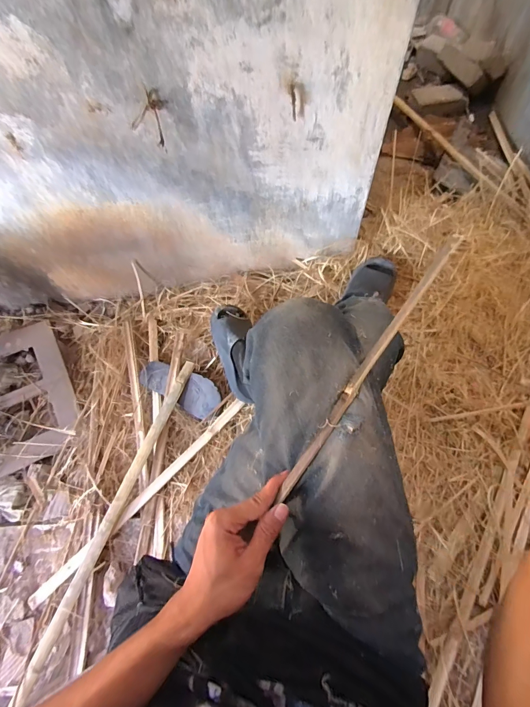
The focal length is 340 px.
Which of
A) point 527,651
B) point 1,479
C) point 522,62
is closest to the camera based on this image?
point 527,651

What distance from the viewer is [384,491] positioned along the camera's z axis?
1.190 feet

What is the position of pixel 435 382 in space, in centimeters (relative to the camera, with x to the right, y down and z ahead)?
(43.5, 7.4, 87.7)

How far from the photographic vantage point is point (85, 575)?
0.753 m

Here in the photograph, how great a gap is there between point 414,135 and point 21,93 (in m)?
1.260

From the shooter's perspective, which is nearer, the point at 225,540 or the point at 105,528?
the point at 225,540

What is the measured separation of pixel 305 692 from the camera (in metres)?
0.337

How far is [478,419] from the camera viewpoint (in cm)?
82.9

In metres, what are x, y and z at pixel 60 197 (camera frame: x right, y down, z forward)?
(-0.439, -0.335, 0.738)

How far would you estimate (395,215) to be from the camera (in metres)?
0.966

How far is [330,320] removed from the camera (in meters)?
0.367

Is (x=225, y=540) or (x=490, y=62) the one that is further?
(x=490, y=62)

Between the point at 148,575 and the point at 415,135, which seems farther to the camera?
the point at 415,135

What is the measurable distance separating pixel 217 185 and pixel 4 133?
38.9cm

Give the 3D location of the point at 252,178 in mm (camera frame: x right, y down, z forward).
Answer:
(-28, -378, 742)

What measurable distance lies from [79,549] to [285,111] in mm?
1022

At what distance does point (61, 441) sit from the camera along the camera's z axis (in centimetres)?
91.9

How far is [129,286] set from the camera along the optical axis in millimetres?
1054

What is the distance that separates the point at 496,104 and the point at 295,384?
62.24 inches

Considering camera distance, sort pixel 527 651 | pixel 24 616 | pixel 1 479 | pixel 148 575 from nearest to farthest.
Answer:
pixel 527 651 < pixel 148 575 < pixel 24 616 < pixel 1 479

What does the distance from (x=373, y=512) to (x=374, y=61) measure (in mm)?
675

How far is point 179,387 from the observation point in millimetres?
924

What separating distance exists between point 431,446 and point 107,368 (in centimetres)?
89.1
